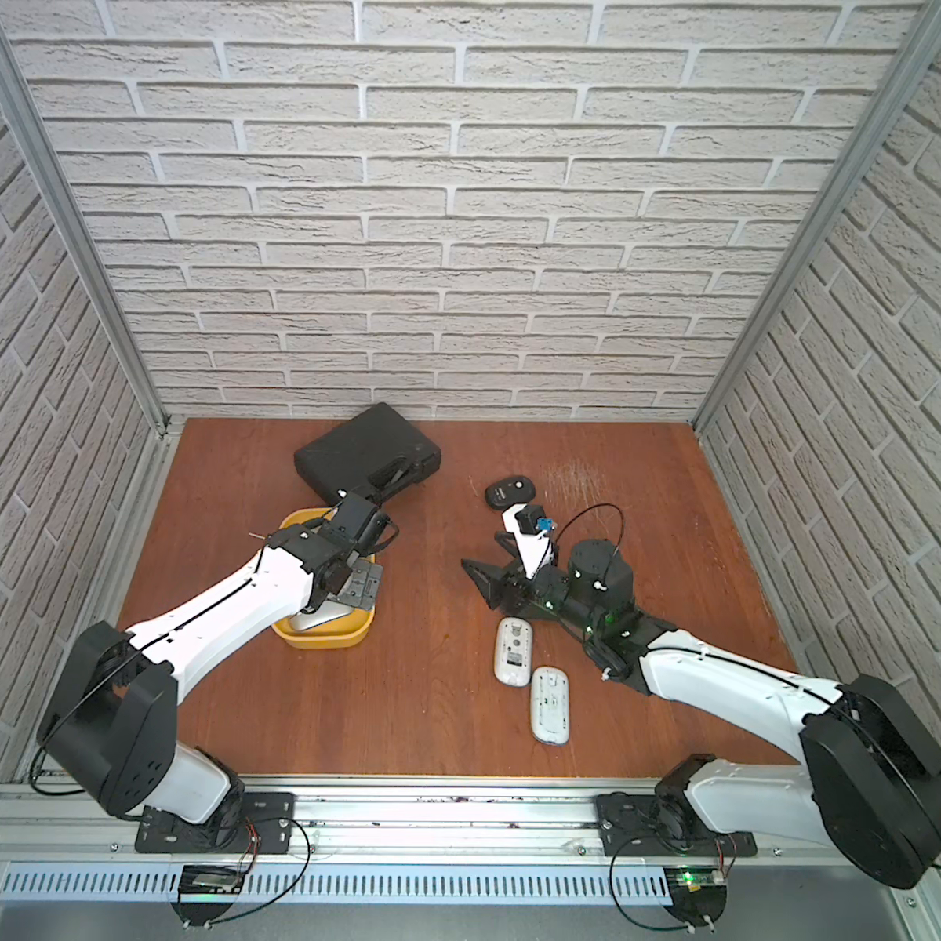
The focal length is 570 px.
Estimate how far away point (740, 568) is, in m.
1.011
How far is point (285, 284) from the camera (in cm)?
102.3
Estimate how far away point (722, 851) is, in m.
0.735
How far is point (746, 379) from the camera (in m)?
1.117
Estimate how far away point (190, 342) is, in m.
1.115
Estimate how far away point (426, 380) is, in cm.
119.0
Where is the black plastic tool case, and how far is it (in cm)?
(373, 454), 109.4 cm
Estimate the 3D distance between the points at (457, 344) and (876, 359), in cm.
65.4
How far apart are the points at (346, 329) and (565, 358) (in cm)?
44.2
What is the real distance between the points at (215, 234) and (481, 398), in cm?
60.4
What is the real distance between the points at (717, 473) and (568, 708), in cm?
66.5
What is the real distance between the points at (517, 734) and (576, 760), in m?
0.089
